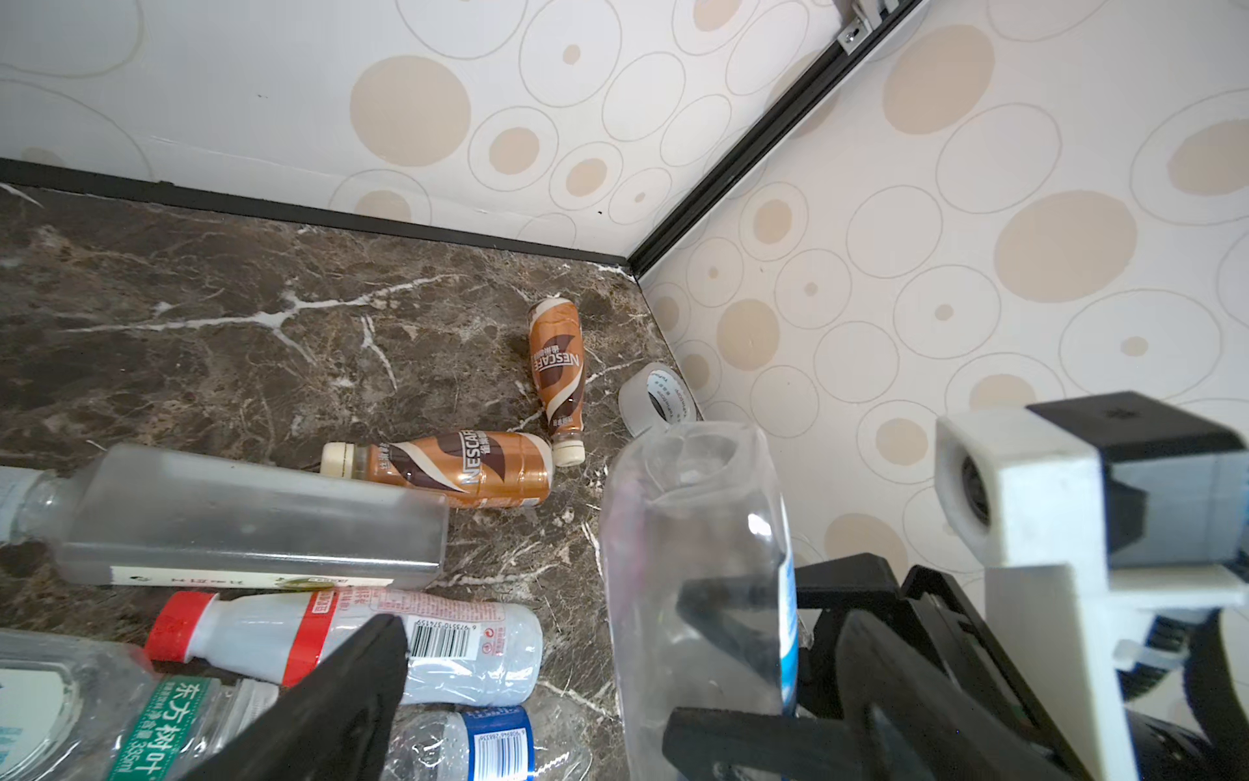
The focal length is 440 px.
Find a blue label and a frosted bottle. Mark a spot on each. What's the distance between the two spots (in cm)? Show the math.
Blue label: pixel (501, 733), depth ~ 26.7 cm
Frosted bottle: pixel (158, 516), depth ~ 21.4 cm
Offset across the image ~ 20.7 cm
Depth offset = 26.7 - 21.4 = 5.3 cm
Straight-line distance = sqrt(offset across the image**2 + depth offset**2) = sqrt(20.7**2 + 5.3**2) = 21.4 cm
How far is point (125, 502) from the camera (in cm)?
20.8
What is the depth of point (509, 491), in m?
0.346
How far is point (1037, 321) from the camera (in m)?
0.471
